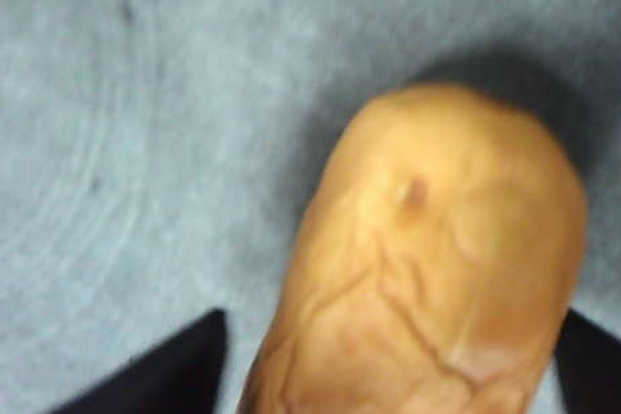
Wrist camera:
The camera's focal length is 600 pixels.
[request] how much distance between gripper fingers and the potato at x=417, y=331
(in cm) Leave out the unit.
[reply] 2.8
